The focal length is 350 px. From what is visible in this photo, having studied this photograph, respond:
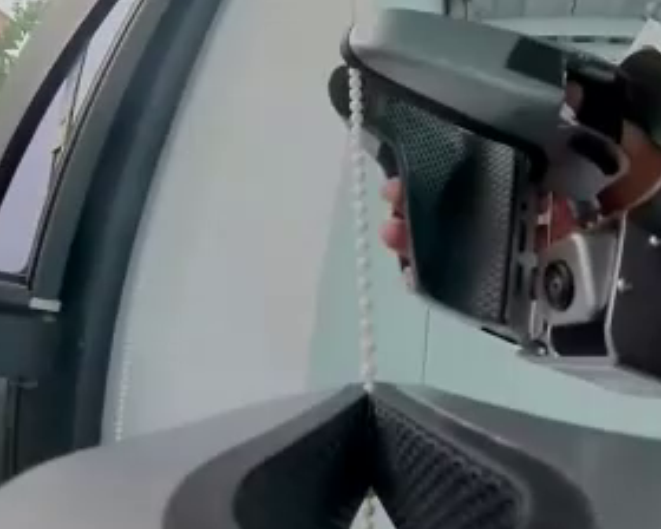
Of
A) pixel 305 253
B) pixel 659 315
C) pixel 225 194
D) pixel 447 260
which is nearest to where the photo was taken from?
pixel 659 315

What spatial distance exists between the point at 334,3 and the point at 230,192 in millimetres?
239

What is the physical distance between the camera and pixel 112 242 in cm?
34.0

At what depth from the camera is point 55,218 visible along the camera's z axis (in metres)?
0.31

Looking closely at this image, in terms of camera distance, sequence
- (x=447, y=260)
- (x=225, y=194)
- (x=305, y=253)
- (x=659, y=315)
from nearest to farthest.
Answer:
(x=659, y=315)
(x=447, y=260)
(x=305, y=253)
(x=225, y=194)

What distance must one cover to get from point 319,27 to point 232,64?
0.11 metres

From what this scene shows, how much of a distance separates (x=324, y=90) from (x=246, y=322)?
0.721ft

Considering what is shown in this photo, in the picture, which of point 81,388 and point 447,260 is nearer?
point 447,260

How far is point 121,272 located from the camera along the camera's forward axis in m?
0.35

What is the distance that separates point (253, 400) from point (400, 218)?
208 millimetres

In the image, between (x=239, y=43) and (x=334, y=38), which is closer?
(x=334, y=38)

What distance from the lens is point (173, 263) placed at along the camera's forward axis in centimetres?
34.0

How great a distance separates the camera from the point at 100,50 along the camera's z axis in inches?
15.50

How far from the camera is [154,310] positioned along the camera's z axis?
339 millimetres

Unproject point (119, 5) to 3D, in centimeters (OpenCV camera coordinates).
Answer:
(-31.9, -36.0, 40.1)

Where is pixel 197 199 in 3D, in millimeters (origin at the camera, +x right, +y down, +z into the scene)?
(-134, -62, 345)

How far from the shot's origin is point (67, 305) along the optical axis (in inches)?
13.15

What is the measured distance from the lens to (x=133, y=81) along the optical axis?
1.172 feet

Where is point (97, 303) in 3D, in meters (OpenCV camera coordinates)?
(-0.232, 0.044, 0.332)

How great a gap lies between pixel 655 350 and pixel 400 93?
11.6cm

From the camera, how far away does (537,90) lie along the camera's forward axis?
89 mm

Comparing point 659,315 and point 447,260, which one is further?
point 447,260

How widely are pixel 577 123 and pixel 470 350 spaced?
149.7 centimetres
